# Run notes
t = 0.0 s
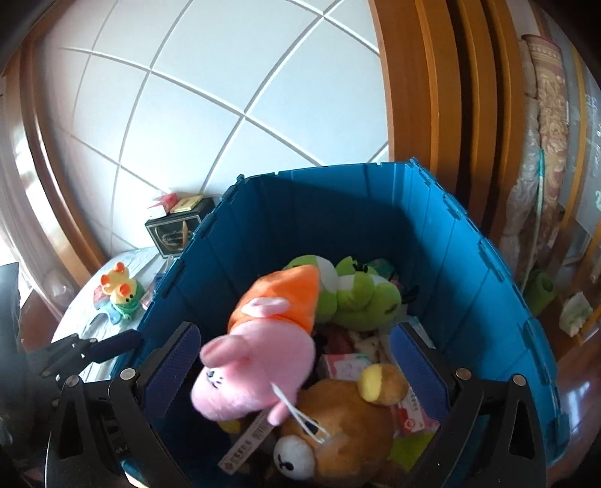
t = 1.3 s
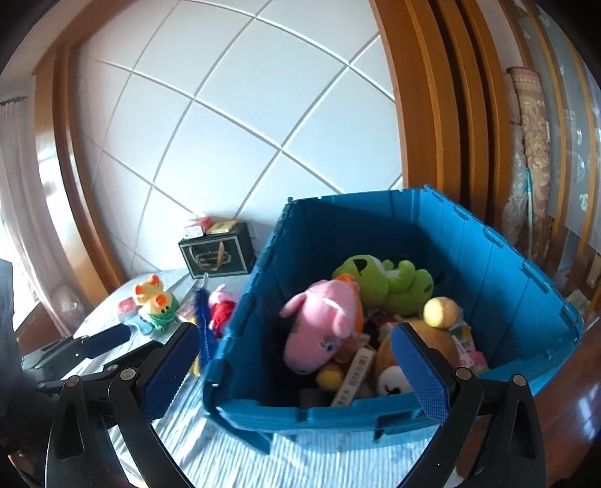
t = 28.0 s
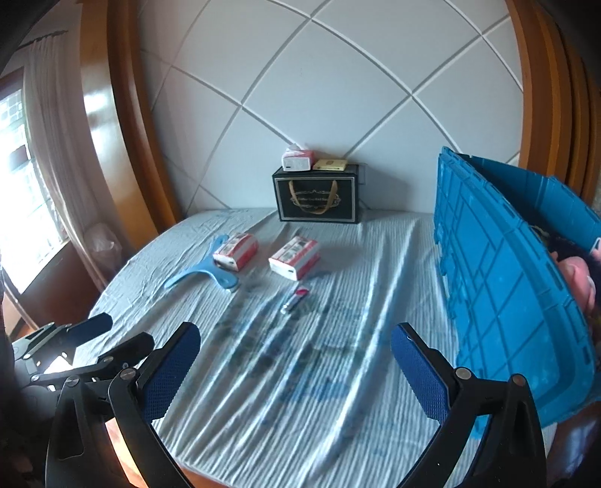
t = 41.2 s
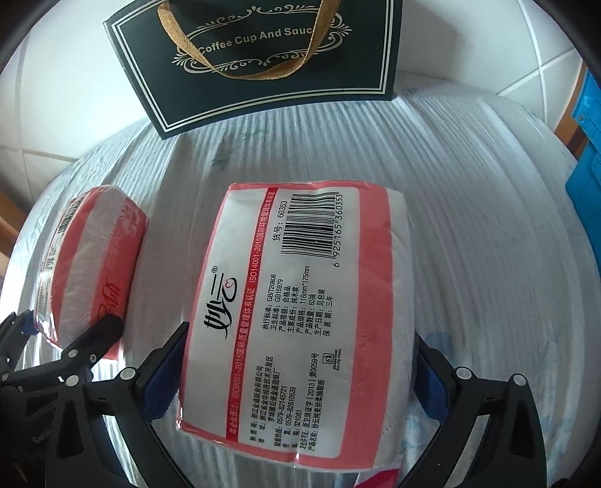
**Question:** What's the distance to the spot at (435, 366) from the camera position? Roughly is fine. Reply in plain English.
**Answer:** Somewhere near 7 cm.

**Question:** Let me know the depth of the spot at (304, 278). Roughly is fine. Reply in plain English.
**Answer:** Maybe 9 cm.

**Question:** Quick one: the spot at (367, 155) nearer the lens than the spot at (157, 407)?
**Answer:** No.

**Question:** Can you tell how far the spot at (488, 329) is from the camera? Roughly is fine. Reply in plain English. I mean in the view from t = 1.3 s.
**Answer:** The camera is 28 cm from the spot at (488, 329).

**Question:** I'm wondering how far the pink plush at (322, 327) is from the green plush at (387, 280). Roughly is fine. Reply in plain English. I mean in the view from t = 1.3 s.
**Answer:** I get 21 cm.

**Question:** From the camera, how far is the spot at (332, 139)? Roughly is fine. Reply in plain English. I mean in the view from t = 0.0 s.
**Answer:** It's roughly 66 cm from the lens.

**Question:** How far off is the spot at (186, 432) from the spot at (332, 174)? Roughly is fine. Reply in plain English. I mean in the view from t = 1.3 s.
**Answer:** About 91 cm apart.

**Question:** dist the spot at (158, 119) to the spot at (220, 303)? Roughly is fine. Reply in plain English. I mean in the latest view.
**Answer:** Approximately 24 cm.

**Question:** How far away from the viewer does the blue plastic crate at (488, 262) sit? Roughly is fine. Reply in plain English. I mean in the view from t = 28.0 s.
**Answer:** The blue plastic crate at (488, 262) sits about 22 cm away.

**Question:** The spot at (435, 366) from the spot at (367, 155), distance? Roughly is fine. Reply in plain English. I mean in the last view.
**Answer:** 16 cm

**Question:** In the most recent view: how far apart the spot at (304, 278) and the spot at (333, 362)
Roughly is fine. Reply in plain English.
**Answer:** About 3 cm, straight-line.

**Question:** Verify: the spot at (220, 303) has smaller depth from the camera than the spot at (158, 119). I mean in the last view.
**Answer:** Yes.

